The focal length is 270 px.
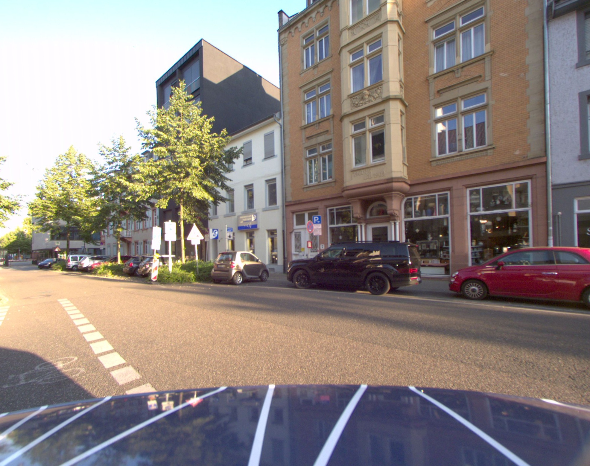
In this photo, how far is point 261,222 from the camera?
1889 cm

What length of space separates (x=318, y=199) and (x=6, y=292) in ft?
53.0

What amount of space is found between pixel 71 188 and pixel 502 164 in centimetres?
4037

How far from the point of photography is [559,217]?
33.5 feet

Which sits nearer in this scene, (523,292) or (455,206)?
(523,292)

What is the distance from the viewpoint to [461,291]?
8.26 meters

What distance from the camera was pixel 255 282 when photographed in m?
14.4

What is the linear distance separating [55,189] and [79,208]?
3.02m

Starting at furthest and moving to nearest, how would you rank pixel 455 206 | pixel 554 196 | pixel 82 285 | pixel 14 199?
pixel 14 199 → pixel 82 285 → pixel 455 206 → pixel 554 196

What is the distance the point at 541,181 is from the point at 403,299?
6751 mm

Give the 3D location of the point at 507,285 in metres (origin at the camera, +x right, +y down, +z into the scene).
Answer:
(5.50, 1.40, 7.56)

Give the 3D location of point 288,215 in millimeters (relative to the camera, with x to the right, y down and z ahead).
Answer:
(-515, -1070, 17425)

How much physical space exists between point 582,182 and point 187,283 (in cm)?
1571

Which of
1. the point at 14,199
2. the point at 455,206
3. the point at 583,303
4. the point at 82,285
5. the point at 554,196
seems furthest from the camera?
the point at 14,199

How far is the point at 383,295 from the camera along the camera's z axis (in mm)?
8578

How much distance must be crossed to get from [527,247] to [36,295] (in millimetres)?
19562

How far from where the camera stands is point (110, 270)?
1940 cm

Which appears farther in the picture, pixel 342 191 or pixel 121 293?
pixel 342 191

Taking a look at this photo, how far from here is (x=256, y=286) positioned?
39.7 ft

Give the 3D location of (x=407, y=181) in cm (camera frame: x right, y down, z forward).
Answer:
(502, -229, 1303)

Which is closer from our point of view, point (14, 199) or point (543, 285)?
point (543, 285)

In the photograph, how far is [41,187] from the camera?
93.3 ft

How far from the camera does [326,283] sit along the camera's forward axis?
9.64m
